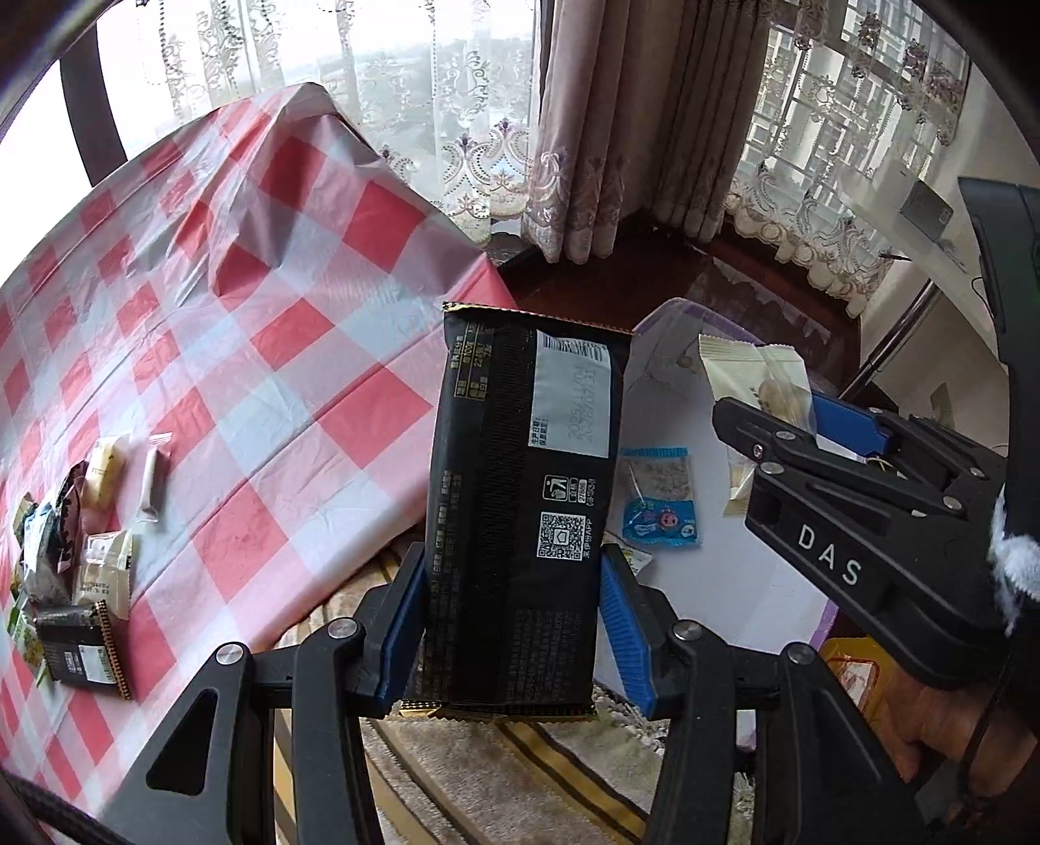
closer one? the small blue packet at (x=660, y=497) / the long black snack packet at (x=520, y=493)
the long black snack packet
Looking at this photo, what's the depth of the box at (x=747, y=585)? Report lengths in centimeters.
31.6 cm
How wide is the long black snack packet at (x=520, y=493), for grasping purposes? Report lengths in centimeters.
4.9 cm
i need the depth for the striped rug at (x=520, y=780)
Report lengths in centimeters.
10.1 cm
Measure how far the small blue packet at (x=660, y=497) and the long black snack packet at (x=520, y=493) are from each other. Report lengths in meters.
0.271 m
